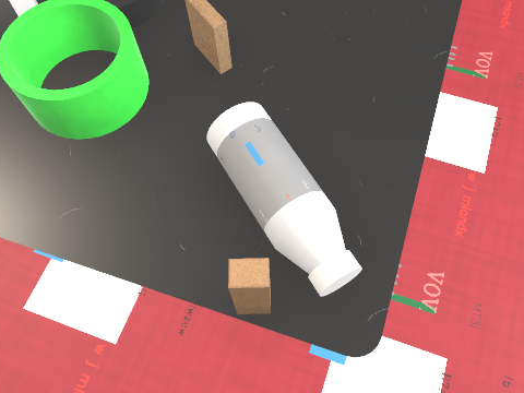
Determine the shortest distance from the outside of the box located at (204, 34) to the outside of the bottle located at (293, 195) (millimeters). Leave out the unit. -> 61
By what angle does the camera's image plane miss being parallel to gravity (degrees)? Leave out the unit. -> 65
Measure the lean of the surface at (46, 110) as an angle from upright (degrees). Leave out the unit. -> 0
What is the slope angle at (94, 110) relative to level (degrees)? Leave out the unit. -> 90
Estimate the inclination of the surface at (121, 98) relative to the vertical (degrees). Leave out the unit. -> 0
